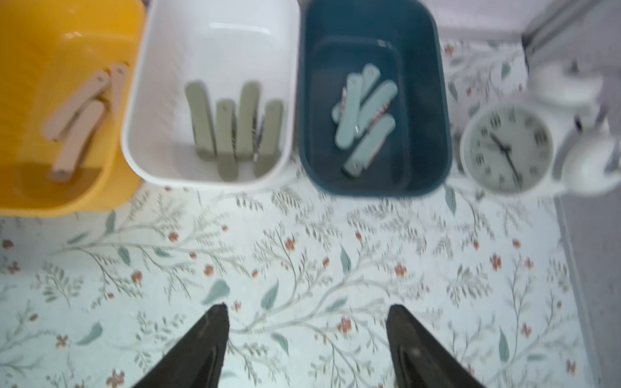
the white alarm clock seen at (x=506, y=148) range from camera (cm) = 25.3
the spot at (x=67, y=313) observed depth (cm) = 23.8
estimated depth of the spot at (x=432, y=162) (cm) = 26.0
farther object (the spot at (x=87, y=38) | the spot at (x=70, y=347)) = spot at (x=87, y=38)
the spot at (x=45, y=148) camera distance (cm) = 26.6
